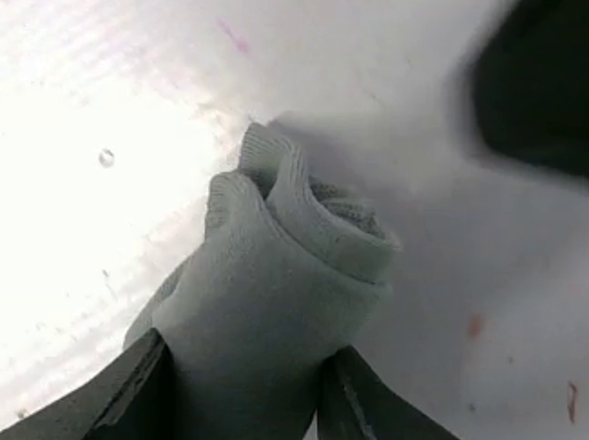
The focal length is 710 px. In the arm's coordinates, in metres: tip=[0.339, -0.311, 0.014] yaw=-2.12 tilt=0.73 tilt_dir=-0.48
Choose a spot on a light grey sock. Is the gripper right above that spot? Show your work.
Light grey sock: at (280, 286)
Where the gripper would land: (246, 344)
Error right in the picture ≈ 0.009 m
Error up in the picture ≈ 0.018 m
Picture right, in the arm's axes = (cos(yaw), sin(yaw)) = (cos(-2.12), sin(-2.12)) = (-0.522, -0.853)
Picture up, in the arm's axes = (-sin(yaw), cos(yaw)) = (0.853, -0.522)
Move = error right × picture right + error up × picture up = 0.009 × (-0.522, -0.853) + 0.018 × (0.853, -0.522) = (0.011, -0.017) m
Target = tip + move = (0.339, -0.311) + (0.011, -0.017) = (0.350, -0.328) m
Length of the move = √(0.011² + (-0.017)²) = 0.02025 m
Lined up (within 0.02 m)? 0.02025 ≥ 0.02, so no
